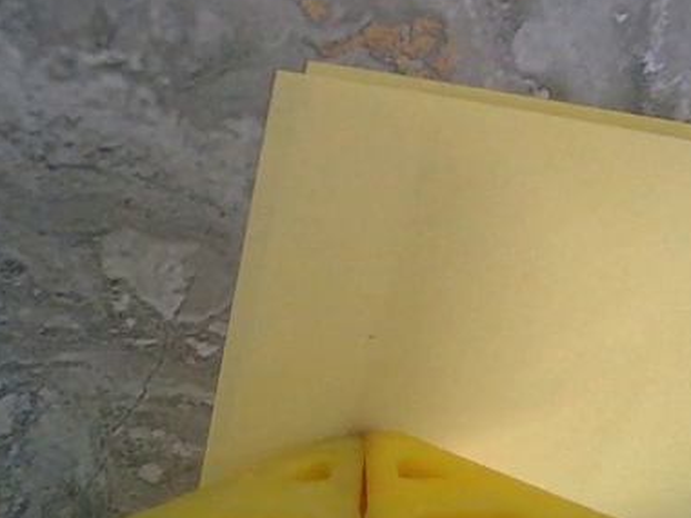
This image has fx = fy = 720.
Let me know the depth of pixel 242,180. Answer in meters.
That's 0.070 m.
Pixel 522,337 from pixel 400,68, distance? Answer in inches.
That's roughly 1.6 in.
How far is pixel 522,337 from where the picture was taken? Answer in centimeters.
Estimated at 9.3 cm.
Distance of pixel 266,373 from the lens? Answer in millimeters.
It's about 82 mm away.
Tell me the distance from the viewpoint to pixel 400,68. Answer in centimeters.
Pixel 400,68 sits about 7.0 cm away.
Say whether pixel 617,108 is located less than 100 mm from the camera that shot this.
yep
